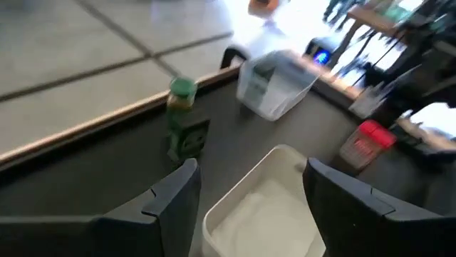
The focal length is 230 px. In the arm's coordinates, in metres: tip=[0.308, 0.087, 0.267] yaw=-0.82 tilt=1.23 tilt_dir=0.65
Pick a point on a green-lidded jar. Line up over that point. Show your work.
Green-lidded jar: pixel (182, 86)
Where the gripper would land: below the picture
Gap right in the picture ≈ -0.056 m
Gap up in the picture ≈ 0.266 m
Picture right, in the arm's axes = (cos(yaw), sin(yaw)) = (cos(-0.82), sin(-0.82)) = (0.682, -0.731)
Picture up, in the arm's axes = (-sin(yaw), cos(yaw)) = (0.731, 0.682)
Move = gap right × picture right + gap up × picture up = -0.056 × (0.682, -0.731) + 0.266 × (0.731, 0.682) = (0.156, 0.222) m
New position = tip + move = (0.308, 0.087) + (0.156, 0.222) = (0.464, 0.309) m
Length of the move = √(0.156² + 0.222²) = 0.271 m
Lined up already (within 0.02 m)? 0.271 ≥ 0.02, so no
